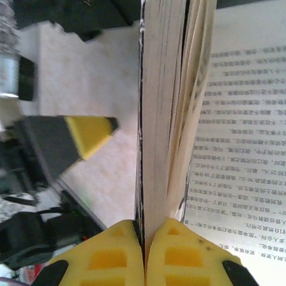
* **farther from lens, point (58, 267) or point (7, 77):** Point (7, 77).
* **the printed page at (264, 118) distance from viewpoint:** 20cm.
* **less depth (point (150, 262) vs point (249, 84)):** Point (150, 262).
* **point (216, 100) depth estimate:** 22cm.
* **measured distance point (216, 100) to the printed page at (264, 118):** 5cm.
